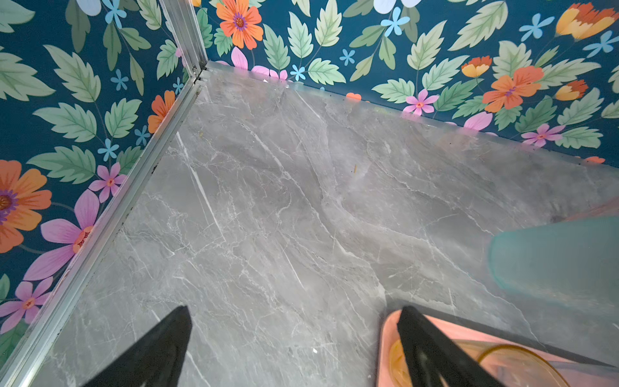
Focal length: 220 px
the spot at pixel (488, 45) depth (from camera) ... 337 mm
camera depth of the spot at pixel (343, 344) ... 273 mm
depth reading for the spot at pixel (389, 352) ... 267 mm
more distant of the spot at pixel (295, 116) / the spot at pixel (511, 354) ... the spot at pixel (295, 116)
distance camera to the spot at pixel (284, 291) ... 292 mm
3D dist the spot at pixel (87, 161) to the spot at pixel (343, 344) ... 436 mm
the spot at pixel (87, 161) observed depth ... 322 mm
